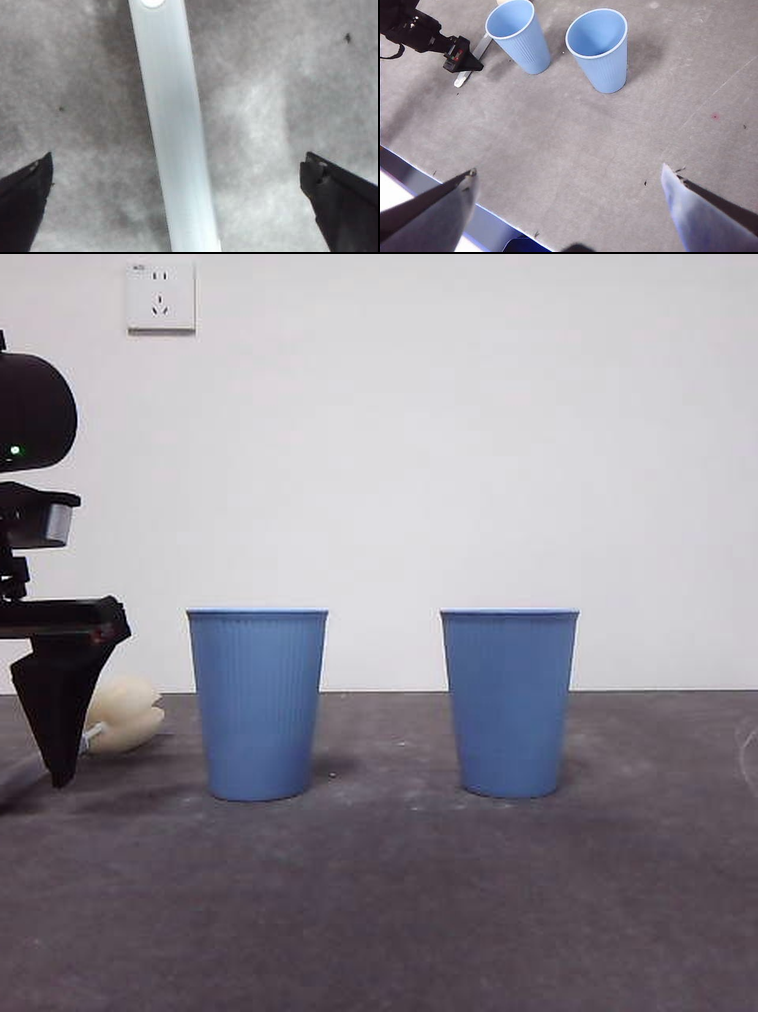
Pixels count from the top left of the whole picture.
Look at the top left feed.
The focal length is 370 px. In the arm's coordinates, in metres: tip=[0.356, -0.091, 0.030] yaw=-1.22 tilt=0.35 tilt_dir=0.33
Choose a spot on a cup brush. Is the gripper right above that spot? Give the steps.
Cup brush: pixel (165, 100)
Spot straight below the gripper: (178, 164)
Gap right in the picture ≈ -0.005 m
Gap up in the picture ≈ 0.024 m
Picture right, in the arm's axes = (cos(yaw), sin(yaw)) = (cos(-1.22), sin(-1.22)) = (0.344, -0.939)
Picture up, in the arm's axes = (-sin(yaw), cos(yaw)) = (0.939, 0.344)
Move = gap right × picture right + gap up × picture up = -0.005 × (0.344, -0.939) + 0.024 × (0.939, 0.344) = (0.021, 0.013) m
Target = tip + move = (0.356, -0.091) + (0.021, 0.013) = (0.377, -0.078) m
Length of the move = √(0.021² + 0.013²) = 0.025 m
Lined up (within 0.02 m)? 0.025 ≥ 0.02, so no
